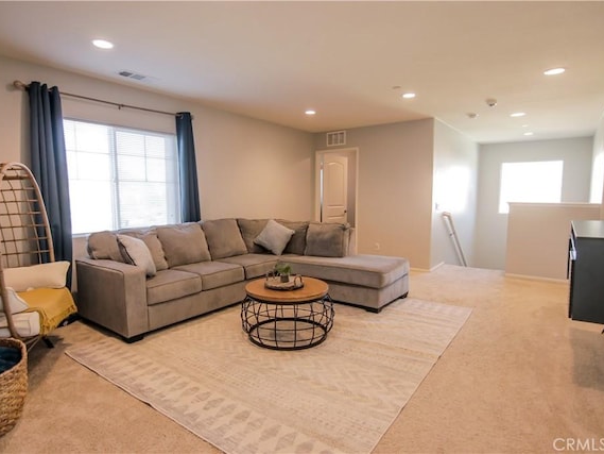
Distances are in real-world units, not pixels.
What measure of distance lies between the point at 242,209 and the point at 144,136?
1768 mm

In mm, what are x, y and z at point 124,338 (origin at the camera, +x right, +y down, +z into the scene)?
(-1500, 944, 3043)

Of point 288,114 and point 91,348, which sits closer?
point 91,348

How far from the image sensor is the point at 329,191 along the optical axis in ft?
23.2

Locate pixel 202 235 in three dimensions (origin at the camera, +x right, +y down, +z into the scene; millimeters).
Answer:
(-1206, 102, 4330)

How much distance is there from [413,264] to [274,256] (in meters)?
2.57

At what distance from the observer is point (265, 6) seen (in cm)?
230

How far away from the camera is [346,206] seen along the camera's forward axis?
7.25 meters

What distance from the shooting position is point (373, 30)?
103 inches

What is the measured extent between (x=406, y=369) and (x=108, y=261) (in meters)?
2.79

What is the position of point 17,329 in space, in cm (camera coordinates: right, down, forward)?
(-187, 67, 238)

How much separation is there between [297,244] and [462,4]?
3183 millimetres

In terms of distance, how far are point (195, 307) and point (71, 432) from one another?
64.2 inches

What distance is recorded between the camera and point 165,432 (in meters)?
1.90

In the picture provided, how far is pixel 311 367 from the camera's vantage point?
2.56 metres

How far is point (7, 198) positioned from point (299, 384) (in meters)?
3.16

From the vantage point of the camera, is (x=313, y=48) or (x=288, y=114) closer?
(x=313, y=48)

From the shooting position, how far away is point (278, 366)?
259 cm

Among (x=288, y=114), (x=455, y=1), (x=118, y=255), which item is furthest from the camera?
(x=288, y=114)

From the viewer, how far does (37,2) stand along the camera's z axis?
2311mm

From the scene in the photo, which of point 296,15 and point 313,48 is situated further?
point 313,48

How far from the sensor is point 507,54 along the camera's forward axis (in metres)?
3.01

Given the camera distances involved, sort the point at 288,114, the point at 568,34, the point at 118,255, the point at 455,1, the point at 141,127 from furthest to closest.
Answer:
the point at 288,114, the point at 141,127, the point at 118,255, the point at 568,34, the point at 455,1
